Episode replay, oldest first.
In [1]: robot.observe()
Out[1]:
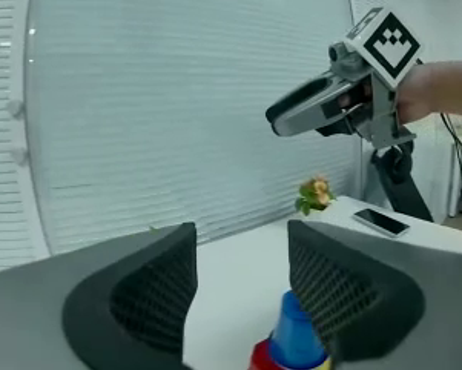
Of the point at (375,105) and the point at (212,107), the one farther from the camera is the point at (212,107).
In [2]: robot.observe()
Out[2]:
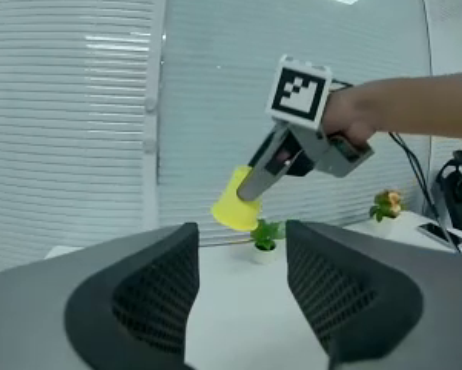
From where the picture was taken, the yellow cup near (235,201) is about 12.8 in away.
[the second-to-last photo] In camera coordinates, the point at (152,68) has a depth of 18.0 in.
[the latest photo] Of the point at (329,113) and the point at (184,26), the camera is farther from the point at (184,26).
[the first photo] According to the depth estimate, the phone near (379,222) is 24.6 in from the camera.
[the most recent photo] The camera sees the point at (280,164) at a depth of 11.1 in.
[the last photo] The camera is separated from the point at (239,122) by 23.0 in.
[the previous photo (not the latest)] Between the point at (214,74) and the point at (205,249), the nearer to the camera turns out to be the point at (214,74).
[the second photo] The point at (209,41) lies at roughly 20.0 in from the camera.
